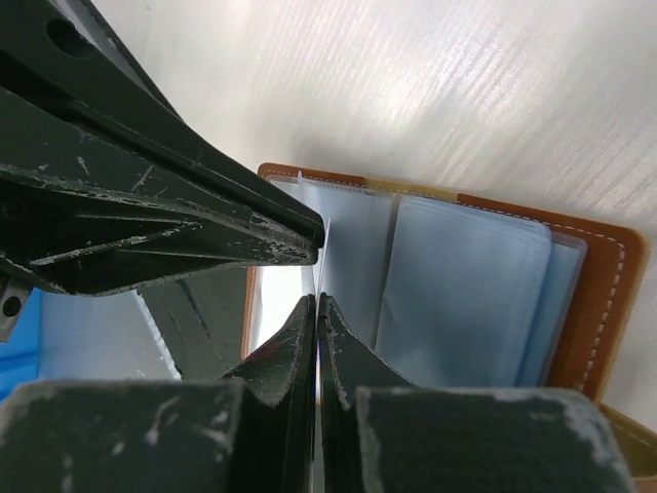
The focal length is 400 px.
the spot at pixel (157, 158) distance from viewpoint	98 millimeters
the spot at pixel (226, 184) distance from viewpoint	106 millimeters
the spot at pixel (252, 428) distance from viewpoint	35 millimeters
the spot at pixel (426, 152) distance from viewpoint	149 millimeters
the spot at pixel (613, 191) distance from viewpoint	111 millimeters
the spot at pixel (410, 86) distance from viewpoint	152 millimeters
